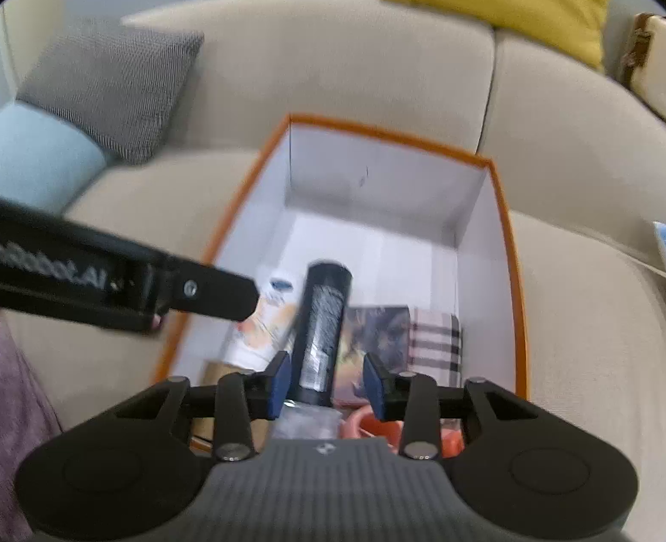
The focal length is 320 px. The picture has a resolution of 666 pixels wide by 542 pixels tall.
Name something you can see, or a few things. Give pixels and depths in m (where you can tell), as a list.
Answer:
- black spray can (325, 320): 0.268 m
- white tube (265, 324): 0.283 m
- plaid box (436, 341): 0.275 m
- purple throw (13, 422)
- picture-printed pack (380, 337): 0.259 m

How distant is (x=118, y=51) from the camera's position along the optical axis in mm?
361

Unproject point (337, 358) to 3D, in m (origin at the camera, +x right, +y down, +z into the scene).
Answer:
(0.003, 0.072, 0.257)

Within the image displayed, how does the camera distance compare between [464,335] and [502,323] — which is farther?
[464,335]

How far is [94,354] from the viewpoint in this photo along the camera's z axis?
0.831 feet

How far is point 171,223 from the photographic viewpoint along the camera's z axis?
1.193 ft

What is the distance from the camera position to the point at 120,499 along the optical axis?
0.03m

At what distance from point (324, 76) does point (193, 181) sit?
0.25 m

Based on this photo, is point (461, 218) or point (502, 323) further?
point (461, 218)

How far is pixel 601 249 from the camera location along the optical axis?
0.39 metres

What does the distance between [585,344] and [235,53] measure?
645mm

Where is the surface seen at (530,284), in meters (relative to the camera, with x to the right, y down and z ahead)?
(0.237, 0.014, 0.334)

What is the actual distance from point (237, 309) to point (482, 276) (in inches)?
8.59

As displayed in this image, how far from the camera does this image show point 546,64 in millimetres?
343

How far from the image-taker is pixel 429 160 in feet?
0.97

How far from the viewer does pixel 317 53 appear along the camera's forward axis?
0.41 m

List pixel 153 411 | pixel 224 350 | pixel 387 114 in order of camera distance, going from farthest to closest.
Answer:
pixel 387 114, pixel 224 350, pixel 153 411

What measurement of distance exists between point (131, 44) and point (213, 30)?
0.15 metres
